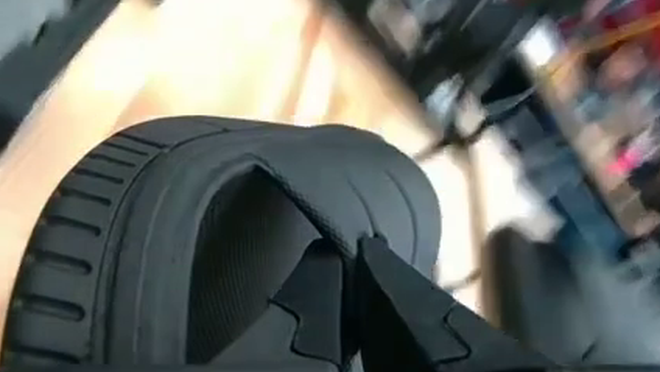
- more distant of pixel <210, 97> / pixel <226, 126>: pixel <210, 97>
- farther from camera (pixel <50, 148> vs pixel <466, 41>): pixel <466, 41>
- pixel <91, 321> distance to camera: 9 cm
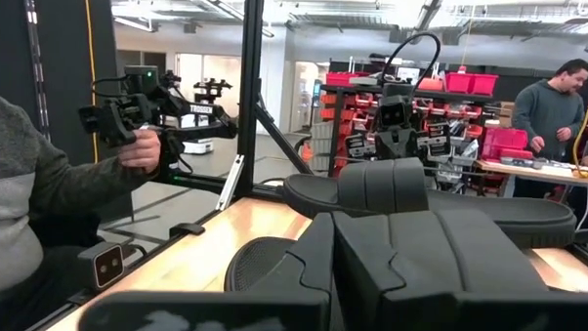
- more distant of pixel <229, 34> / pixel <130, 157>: pixel <229, 34>
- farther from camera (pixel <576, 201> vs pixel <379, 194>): pixel <576, 201>
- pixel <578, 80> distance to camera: 199 cm
